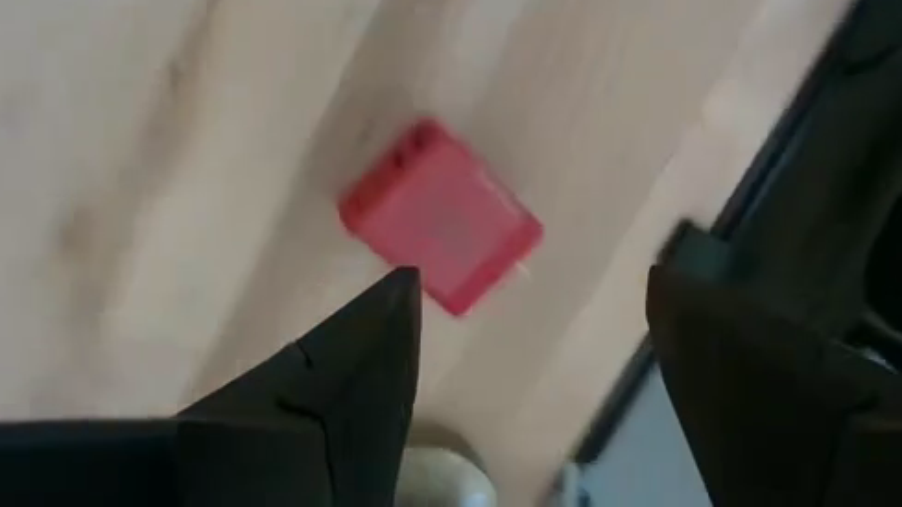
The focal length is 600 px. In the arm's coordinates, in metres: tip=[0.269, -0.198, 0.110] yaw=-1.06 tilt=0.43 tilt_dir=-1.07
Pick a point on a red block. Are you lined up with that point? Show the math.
Red block: pixel (432, 212)
Going straight down, the gripper lands at: (372, 134)
Offset right in the picture ~ 0.012 m
Offset up in the picture ~ -0.022 m
Picture right, in the arm's axes = (cos(yaw), sin(yaw)) = (cos(-1.06), sin(-1.06)) = (0.489, -0.872)
Picture up, in the arm's axes = (-sin(yaw), cos(yaw)) = (0.872, 0.489)
Move = offset right * picture right + offset up * picture up = 0.012 * (0.489, -0.872) + (-0.022) * (0.872, 0.489) = (-0.013, -0.021) m
Goal = tip + move = (0.269, -0.198) + (-0.013, -0.021) = (0.256, -0.219) m
Length of the move = sqrt((-0.013)**2 + (-0.021)**2) = 0.025 m
Lined up (within 0.02 m)? 0.025 >= 0.02, so no
